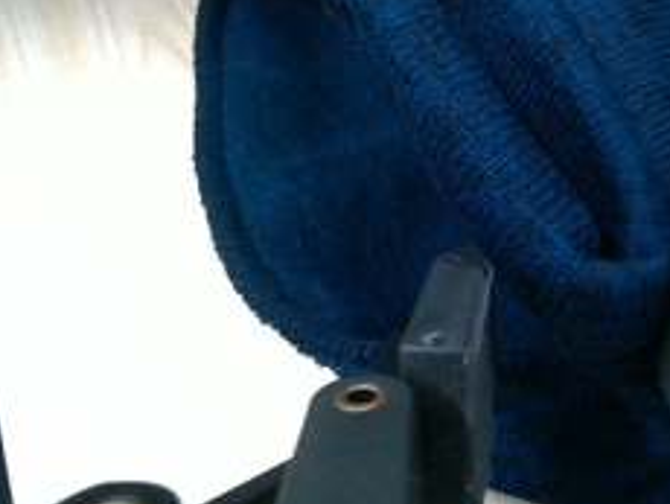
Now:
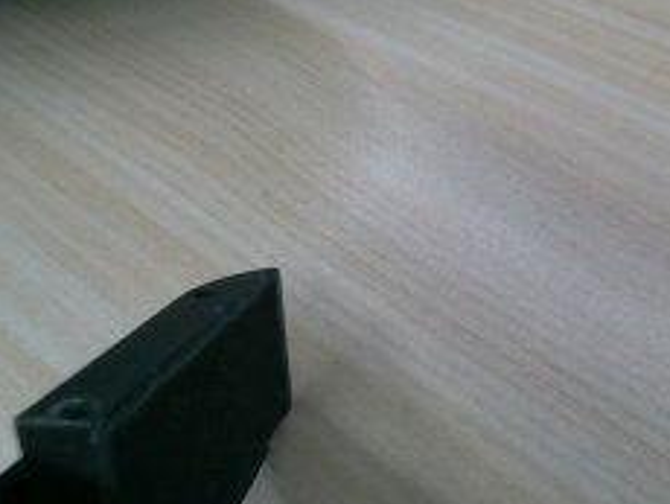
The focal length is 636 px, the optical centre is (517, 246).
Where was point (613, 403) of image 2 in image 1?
out of view
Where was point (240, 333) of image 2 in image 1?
on the gripper
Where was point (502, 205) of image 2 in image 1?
out of view
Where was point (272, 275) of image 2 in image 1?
on the gripper
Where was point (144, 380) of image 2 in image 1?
on the gripper
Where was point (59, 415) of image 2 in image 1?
on the gripper
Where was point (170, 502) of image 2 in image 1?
on the gripper
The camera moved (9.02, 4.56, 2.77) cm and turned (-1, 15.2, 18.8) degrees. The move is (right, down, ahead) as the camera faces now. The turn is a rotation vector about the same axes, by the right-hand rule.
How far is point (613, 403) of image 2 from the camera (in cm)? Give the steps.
Match in image 1: out of view, so can't triangulate
Depth by eye ≈ 10.1 cm
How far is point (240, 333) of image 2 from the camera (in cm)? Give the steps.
Match in image 1: it moves with the camera, so can't triangulate
Depth by eye ≈ 7.0 cm
